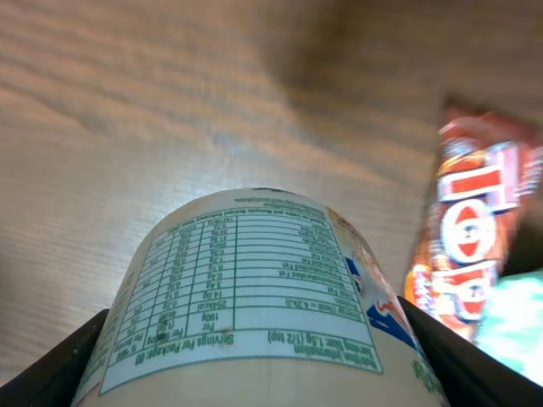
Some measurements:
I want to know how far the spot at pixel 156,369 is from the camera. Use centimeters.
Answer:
roughly 5.8cm
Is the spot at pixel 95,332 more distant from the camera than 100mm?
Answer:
no
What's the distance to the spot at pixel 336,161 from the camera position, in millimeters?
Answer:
roughly 208mm
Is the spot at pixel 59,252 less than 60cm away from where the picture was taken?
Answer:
yes
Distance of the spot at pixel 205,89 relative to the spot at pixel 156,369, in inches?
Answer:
roughly 6.7in
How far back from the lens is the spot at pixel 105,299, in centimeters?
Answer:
roughly 24.2cm
